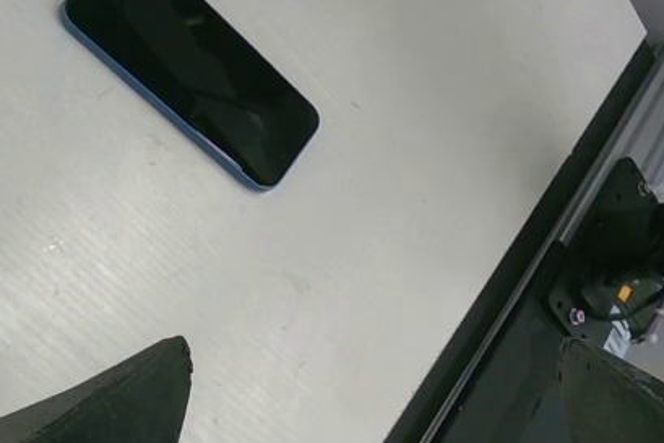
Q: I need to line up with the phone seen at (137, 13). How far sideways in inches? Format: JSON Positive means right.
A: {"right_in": -5.2}
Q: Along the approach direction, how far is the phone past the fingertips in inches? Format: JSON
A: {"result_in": 9.8}
